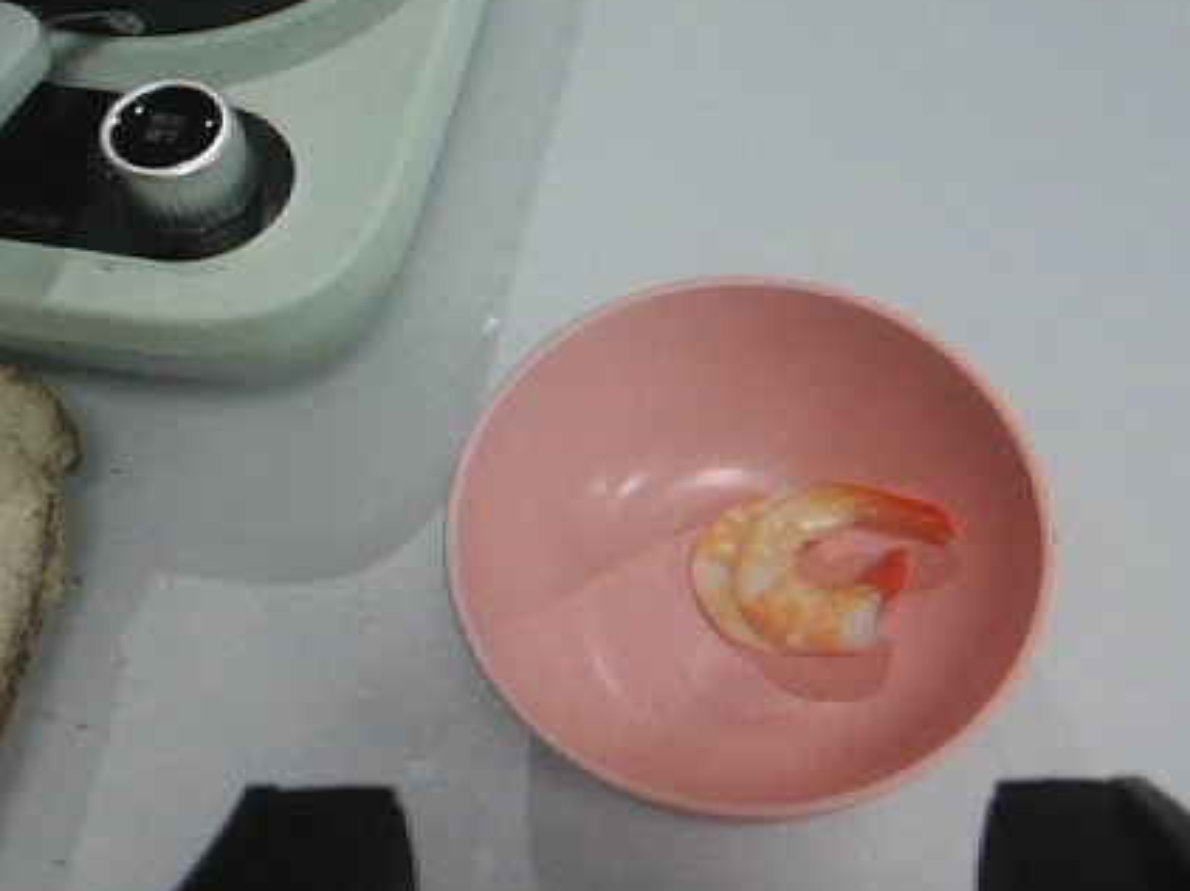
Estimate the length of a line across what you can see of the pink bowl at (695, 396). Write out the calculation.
Actual size ≈ 13.3 cm
Edges: (446, 548), (1047, 548)
Size in the image = 1047 - 446 = 601 px
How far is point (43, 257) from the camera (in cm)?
34.3
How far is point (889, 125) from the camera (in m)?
0.440
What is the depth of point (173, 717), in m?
0.350
